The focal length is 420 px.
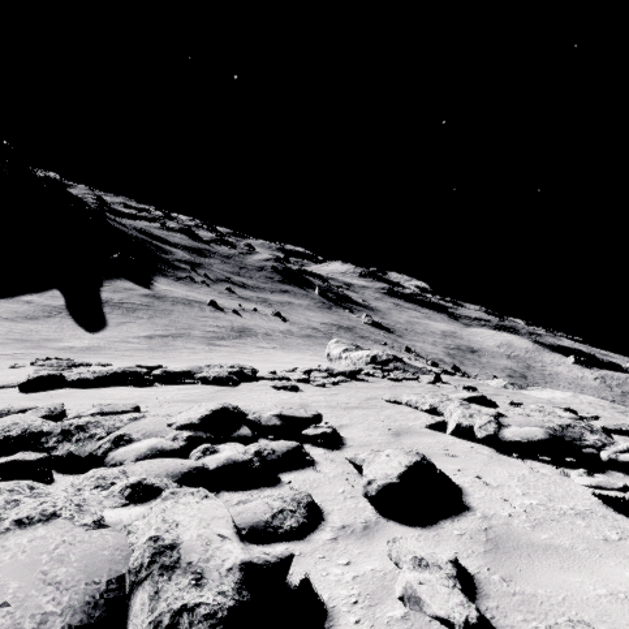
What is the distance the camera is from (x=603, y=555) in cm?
378

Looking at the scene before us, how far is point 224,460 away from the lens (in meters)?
5.41

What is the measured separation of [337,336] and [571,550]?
2931 inches

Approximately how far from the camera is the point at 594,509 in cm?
490

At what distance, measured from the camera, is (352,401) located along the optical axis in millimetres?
11621

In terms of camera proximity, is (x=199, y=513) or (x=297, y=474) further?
(x=297, y=474)

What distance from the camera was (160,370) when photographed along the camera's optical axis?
1395 centimetres

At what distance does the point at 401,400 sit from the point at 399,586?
8376mm

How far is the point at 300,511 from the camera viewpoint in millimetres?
4293

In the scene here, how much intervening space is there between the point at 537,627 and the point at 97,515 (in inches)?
135

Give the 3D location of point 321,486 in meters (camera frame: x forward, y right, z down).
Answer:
(5.32, 0.06, 2.19)

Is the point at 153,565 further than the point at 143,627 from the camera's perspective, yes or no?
Yes

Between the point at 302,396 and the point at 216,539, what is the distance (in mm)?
8812

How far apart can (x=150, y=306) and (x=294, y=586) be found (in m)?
55.3

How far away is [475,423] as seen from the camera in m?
7.46

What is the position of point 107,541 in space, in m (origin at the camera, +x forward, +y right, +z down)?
(3.21, -1.67, 1.83)

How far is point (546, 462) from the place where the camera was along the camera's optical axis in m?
6.73

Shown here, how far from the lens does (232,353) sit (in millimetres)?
38743

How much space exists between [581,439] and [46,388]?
14.1 m

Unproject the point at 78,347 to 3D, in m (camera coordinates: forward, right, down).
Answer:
(32.56, -19.46, 2.77)

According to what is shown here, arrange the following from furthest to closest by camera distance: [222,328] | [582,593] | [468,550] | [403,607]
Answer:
[222,328]
[468,550]
[582,593]
[403,607]

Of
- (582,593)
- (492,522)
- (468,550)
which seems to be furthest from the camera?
(492,522)

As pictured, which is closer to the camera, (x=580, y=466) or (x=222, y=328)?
(x=580, y=466)
